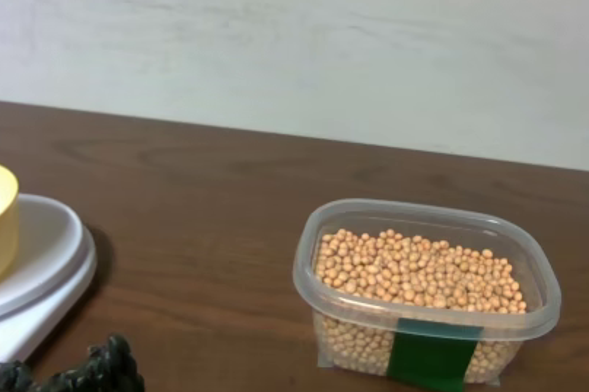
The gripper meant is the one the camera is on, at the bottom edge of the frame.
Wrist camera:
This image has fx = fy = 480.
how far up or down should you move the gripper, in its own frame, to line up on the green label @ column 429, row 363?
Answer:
down by 4.9 in
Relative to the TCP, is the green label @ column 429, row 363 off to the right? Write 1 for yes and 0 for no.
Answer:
1
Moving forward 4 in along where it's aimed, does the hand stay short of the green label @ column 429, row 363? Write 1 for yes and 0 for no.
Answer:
1
